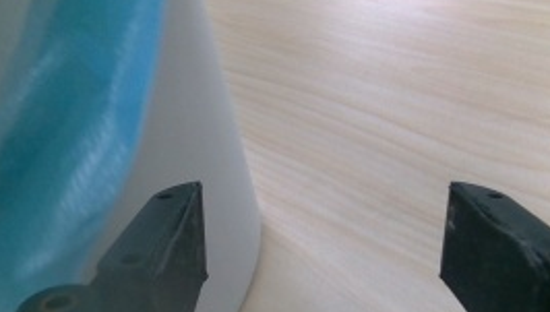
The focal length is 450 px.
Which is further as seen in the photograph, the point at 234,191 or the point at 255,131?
the point at 255,131

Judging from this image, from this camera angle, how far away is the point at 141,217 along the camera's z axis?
0.09m

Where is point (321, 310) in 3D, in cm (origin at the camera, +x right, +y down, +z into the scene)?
(2.1, 7.1, 20.1)

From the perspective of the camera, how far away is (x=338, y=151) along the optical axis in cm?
26.2

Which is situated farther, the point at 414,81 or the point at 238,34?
the point at 238,34

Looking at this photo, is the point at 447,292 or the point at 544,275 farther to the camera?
the point at 447,292

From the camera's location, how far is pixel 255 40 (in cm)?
35.0

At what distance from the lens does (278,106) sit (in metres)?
0.30

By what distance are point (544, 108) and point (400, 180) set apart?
0.331 feet

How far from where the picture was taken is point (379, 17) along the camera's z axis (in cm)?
34.6

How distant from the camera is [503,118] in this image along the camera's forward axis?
0.851ft

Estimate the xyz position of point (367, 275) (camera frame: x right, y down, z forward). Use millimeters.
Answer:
(44, 57, 209)

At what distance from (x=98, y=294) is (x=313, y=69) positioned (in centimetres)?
26.6

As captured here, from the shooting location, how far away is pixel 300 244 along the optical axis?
0.23 meters

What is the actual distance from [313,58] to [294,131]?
2.82 inches

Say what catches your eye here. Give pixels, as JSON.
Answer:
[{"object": "cooker", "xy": [5, 94]}]

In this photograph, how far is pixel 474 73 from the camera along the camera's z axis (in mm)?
288

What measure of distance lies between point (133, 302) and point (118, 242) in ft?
0.04
